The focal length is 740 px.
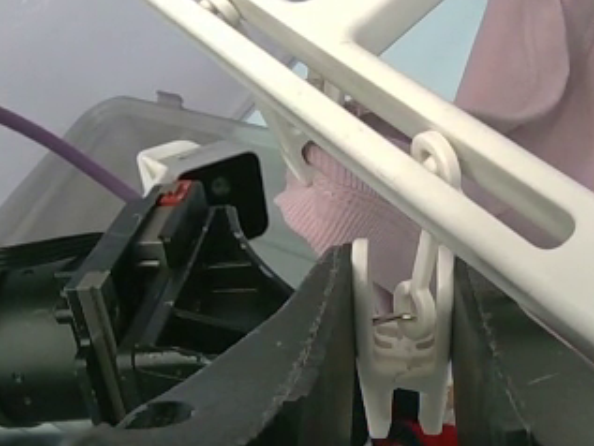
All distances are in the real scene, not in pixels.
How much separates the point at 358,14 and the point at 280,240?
52.3cm

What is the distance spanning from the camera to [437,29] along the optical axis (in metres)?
0.781

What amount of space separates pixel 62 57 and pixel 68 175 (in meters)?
0.112

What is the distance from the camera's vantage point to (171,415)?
0.252ft

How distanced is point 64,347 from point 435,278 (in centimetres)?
13.2

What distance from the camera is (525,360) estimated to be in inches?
3.46

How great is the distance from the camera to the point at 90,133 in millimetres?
795

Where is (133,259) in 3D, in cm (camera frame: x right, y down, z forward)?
(-4.9, 1.0, 23.7)

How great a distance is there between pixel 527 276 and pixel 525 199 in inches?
0.64

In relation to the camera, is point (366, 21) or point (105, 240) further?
point (105, 240)

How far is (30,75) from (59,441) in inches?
29.87

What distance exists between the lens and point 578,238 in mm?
119

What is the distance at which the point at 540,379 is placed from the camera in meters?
0.082

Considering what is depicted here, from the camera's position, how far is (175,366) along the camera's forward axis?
216 mm

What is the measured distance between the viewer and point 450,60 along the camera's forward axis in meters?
0.772

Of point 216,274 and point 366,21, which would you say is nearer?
point 366,21

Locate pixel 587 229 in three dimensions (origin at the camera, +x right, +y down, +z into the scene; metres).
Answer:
(0.047, 0.000, 0.119)

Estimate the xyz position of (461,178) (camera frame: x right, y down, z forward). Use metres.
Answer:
(0.031, -0.009, 0.142)

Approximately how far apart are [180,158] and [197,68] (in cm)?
56.9

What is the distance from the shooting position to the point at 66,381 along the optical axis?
0.227m
